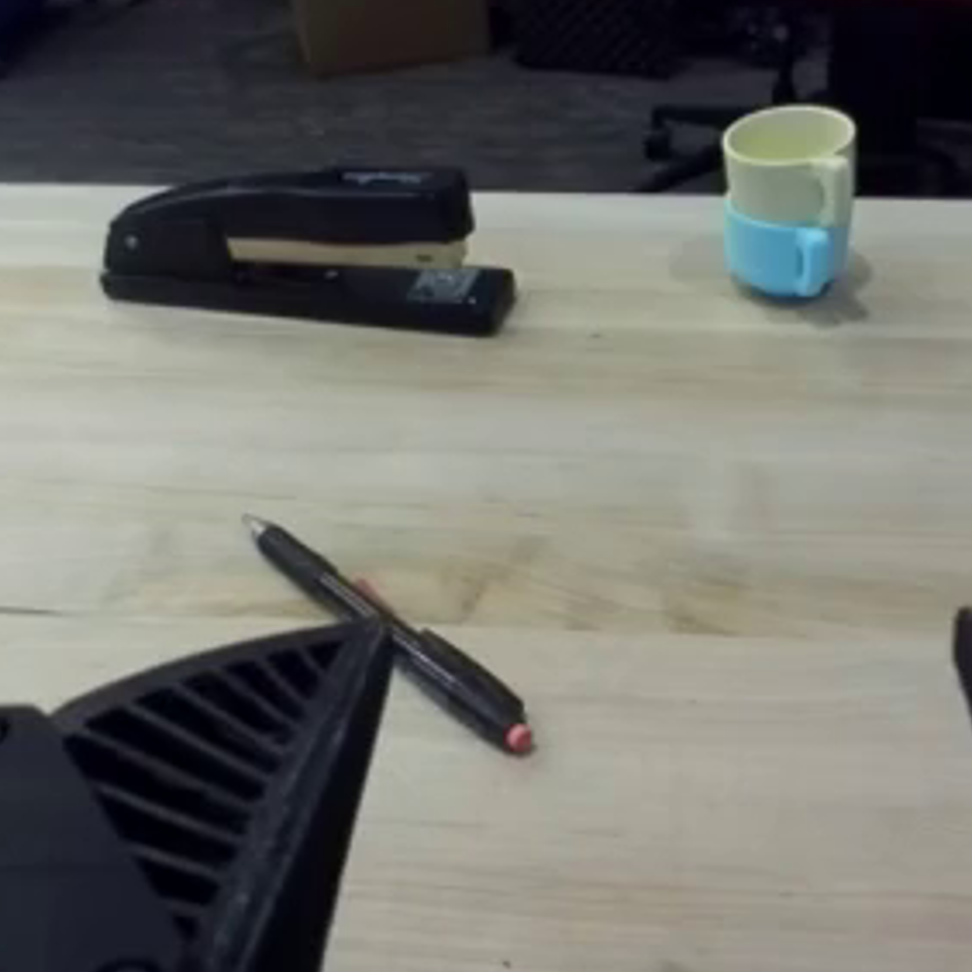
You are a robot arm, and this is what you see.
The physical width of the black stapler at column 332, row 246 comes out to 64 millimetres.
